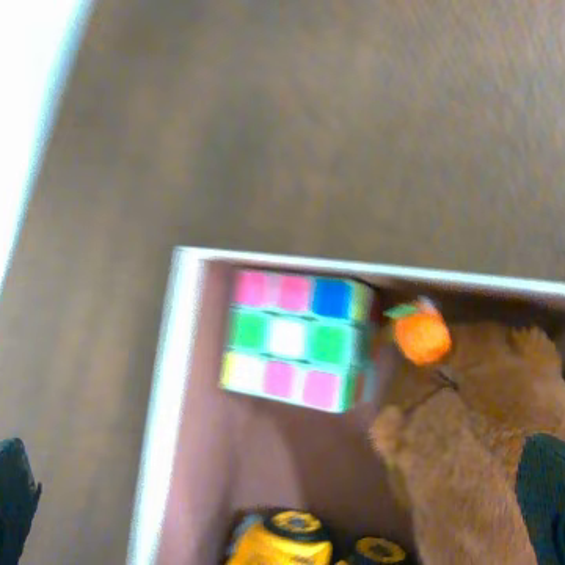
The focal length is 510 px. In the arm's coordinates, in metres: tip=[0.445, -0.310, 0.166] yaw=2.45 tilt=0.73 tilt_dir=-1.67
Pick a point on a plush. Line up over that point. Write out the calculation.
Plush: pixel (465, 405)
Going straight down, the gripper lands at: (400, 410)
Offset right in the image ≈ 0.023 m
Offset up in the image ≈ 0.004 m
Image right, in the arm's axes = (cos(yaw), sin(yaw)) = (cos(2.45), sin(2.45)) = (-0.770, 0.638)
Image up, in the arm's axes = (-sin(yaw), cos(yaw)) = (-0.638, -0.770)
Move = offset right × image right + offset up × image up = 0.023 × (-0.770, 0.638) + 0.004 × (-0.638, -0.770) = (-0.020, 0.012) m
Target = tip + move = (0.445, -0.310) + (-0.020, 0.012) = (0.425, -0.298) m
Distance to move = √((-0.020)² + 0.012²) = 0.023 m
Lined up before moving (within 0.02 m)? 0.023 ≥ 0.02, so no
